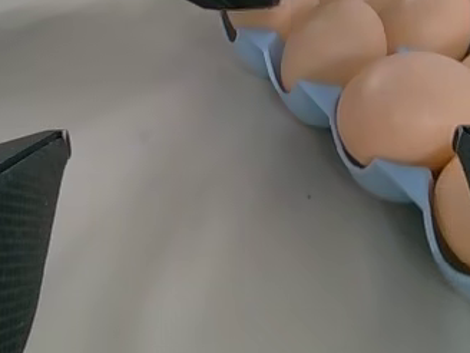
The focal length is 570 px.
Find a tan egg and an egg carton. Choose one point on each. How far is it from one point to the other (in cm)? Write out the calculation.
Tan egg: pixel (403, 109), depth ≈ 17.5 cm
Egg carton: pixel (403, 184), depth ≈ 17.3 cm
Difference in the image plane ≈ 2.3 cm
Depth difference = 17.5 - 17.3 = 0.2 cm
Total distance = √(difference in the image plane² + depth difference²) = √(2.3² + 0.2²) = 2.3 cm
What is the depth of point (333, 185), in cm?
21.3
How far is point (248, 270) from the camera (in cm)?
17.8
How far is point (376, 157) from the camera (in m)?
0.180
